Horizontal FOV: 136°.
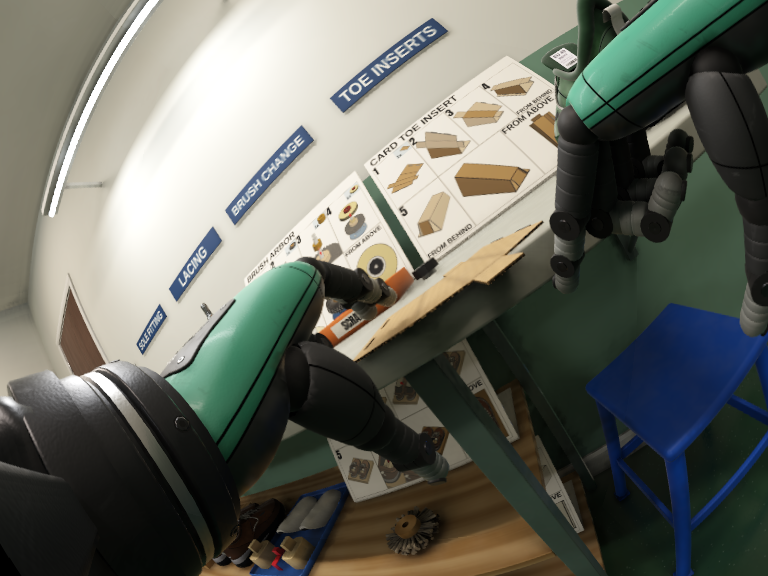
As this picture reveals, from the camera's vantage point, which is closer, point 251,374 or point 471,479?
point 251,374

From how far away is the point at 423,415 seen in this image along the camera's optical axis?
61.9 cm

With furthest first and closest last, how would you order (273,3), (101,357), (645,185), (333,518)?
(101,357) > (273,3) > (333,518) > (645,185)

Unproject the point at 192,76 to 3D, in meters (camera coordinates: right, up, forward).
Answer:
(-0.648, 0.716, 0.792)

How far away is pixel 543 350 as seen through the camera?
2.364ft

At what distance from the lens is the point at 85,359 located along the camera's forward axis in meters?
1.399

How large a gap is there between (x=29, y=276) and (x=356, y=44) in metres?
3.202

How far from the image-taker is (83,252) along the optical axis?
1.157 meters

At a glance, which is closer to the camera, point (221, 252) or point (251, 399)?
point (251, 399)

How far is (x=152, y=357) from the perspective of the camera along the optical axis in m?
1.121

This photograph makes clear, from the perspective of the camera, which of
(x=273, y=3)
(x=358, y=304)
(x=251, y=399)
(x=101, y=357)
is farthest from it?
(x=101, y=357)

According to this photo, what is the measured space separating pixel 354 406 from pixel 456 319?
12.0 cm

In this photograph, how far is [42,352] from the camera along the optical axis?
1.690 meters

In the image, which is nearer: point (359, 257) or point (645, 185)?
point (645, 185)

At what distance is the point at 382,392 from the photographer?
0.679 metres

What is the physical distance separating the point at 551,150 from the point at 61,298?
2586 millimetres

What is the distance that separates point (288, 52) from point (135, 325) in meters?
1.228

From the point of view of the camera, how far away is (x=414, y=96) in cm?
66.5

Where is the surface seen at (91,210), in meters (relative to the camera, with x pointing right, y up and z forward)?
(-1.413, 0.374, 1.073)

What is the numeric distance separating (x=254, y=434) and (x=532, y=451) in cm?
53.9

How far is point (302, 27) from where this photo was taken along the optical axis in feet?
2.225

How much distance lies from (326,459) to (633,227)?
109.9cm

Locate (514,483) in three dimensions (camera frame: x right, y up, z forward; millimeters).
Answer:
(124, -186, 251)
